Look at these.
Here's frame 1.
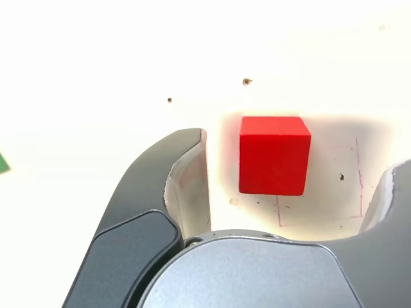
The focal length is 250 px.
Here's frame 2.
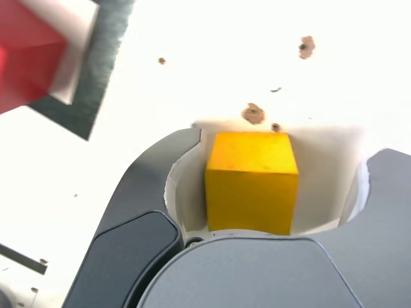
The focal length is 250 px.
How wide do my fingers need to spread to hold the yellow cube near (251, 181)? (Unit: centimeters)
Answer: 3.9 centimetres
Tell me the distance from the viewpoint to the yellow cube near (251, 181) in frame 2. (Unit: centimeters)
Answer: 10.8 centimetres
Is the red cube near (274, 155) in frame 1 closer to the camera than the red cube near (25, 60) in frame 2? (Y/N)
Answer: N
